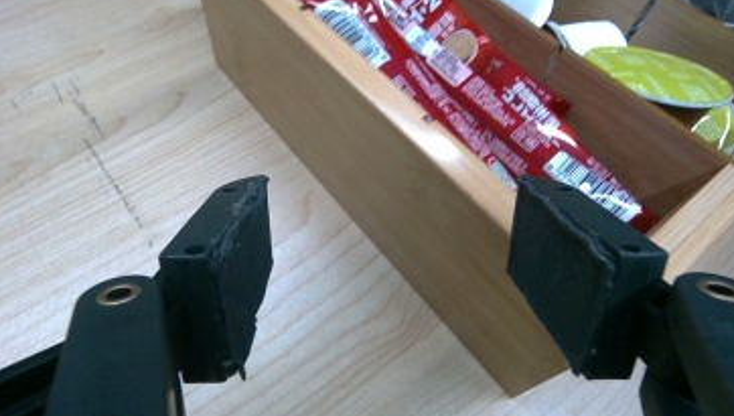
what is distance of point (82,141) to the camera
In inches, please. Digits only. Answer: 8.5
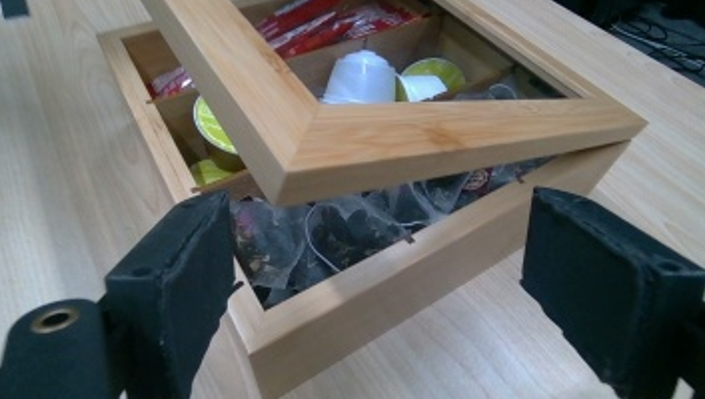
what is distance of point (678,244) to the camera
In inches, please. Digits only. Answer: 11.6
